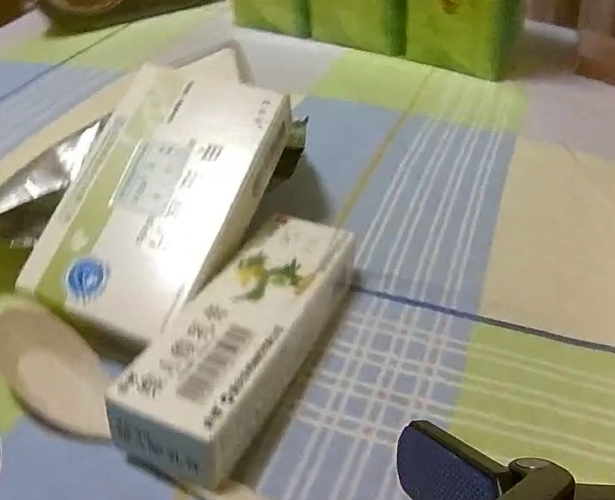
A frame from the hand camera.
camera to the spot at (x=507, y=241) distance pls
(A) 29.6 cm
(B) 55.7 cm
(A) 29.6 cm

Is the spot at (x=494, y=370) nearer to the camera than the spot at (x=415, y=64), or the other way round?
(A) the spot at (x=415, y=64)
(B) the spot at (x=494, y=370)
(B) the spot at (x=494, y=370)

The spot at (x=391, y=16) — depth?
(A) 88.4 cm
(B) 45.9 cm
(B) 45.9 cm

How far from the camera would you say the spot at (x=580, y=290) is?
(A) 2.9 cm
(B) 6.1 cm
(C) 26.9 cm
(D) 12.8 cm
(C) 26.9 cm

